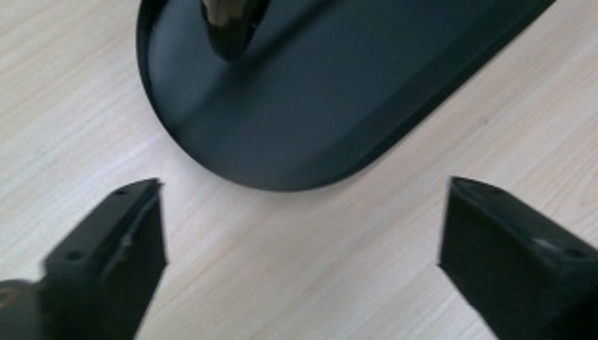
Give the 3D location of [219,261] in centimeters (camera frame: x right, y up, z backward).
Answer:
(-4.5, -5.2, -22.7)

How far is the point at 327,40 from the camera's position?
0.244m

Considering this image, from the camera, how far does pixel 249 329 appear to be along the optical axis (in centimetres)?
22.9

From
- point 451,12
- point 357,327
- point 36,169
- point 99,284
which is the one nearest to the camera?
point 99,284

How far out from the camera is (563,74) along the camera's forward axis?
274 mm

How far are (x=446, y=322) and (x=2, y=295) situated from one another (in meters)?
0.243

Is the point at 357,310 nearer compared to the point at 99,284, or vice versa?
the point at 99,284

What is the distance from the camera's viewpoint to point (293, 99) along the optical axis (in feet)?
0.786

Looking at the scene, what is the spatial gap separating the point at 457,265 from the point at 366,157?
0.148m

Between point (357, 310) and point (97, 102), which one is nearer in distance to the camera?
point (97, 102)

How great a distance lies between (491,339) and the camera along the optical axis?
0.833 feet

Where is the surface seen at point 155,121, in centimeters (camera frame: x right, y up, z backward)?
(-8.1, 2.7, -22.4)

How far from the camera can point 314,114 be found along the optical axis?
0.793ft

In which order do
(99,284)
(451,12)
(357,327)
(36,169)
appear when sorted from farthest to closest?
1. (451,12)
2. (357,327)
3. (36,169)
4. (99,284)

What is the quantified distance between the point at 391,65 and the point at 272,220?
116mm

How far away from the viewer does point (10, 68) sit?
0.211 m

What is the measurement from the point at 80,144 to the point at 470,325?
0.250 meters

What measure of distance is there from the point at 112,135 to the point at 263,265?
0.366 ft

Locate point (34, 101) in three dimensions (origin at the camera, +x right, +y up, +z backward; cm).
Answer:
(-14.5, 3.8, -21.2)

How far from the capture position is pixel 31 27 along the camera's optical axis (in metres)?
0.214

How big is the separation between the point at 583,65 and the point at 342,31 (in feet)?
0.522

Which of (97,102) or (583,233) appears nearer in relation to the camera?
(97,102)

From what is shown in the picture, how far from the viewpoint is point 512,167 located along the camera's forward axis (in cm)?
26.4
